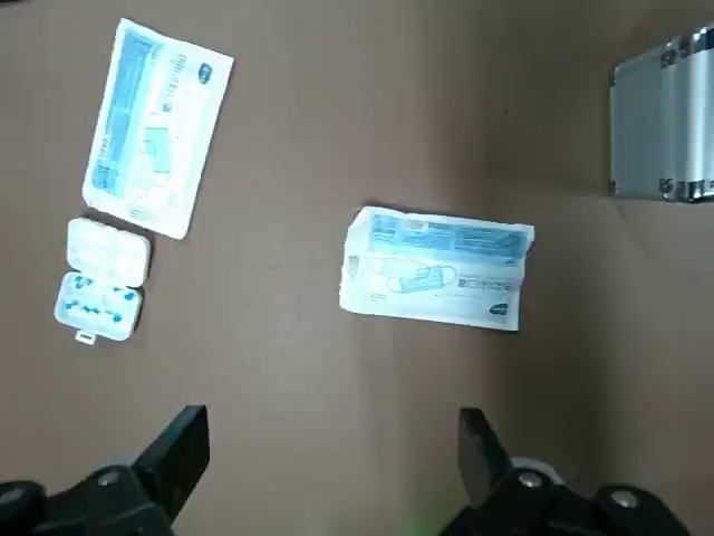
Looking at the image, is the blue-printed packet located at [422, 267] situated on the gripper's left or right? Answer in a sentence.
Pretty sure it's right.

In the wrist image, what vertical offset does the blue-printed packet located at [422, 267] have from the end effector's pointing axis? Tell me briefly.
Around 0.7 centimetres up, I think.

